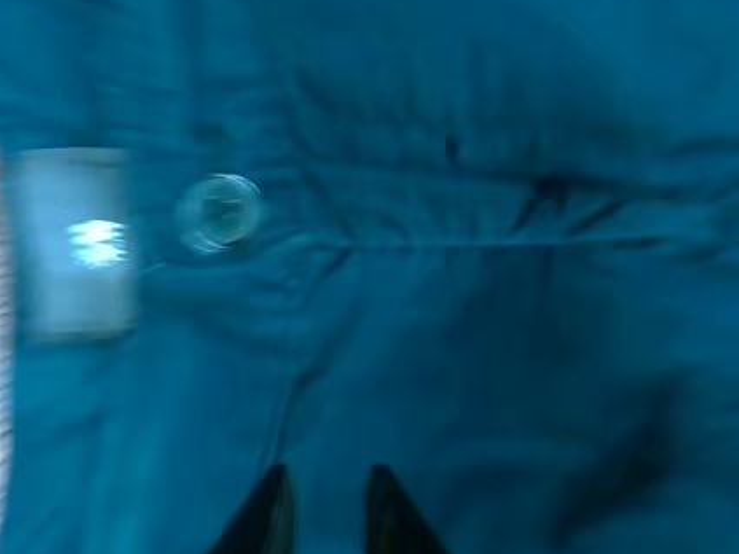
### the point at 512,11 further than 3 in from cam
Yep

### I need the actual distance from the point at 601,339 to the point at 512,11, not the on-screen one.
3.9 in

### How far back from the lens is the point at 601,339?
7.0 in

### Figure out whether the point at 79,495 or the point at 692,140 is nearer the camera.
The point at 79,495

